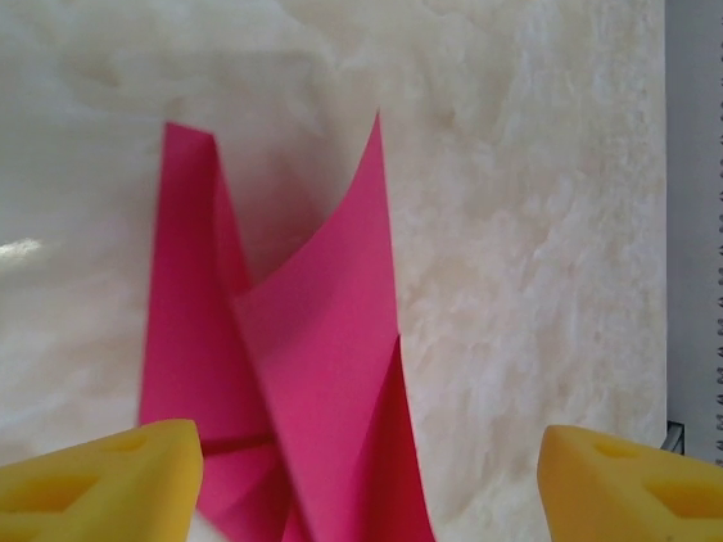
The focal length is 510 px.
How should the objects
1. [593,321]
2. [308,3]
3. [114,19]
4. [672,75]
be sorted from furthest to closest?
1. [672,75]
2. [593,321]
3. [308,3]
4. [114,19]

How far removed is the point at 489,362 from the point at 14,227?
0.227 metres

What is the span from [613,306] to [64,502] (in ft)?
1.389

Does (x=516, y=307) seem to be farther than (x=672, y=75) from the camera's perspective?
No

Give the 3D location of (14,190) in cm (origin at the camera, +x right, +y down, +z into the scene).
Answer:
(-8.0, -1.8, 11.5)

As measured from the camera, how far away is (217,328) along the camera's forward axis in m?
0.155

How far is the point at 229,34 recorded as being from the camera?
151mm

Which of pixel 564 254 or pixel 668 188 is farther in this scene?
pixel 668 188

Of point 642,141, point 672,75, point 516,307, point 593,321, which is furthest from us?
point 672,75

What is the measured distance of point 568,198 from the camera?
0.337m

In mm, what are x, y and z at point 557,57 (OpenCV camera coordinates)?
(125, -136, 315)

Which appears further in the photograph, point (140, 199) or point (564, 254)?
point (564, 254)

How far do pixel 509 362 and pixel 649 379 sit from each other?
0.304 metres

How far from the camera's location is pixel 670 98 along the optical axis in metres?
0.535

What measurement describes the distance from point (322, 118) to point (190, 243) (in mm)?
67

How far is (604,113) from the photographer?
375 millimetres

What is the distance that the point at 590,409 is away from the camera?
39.0cm

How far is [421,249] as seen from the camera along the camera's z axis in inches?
8.90

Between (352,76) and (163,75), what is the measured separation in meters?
0.075

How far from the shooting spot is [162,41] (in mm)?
137

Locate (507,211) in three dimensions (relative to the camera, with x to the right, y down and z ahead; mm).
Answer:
(81, -33, 280)

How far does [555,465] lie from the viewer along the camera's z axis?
8.7 centimetres
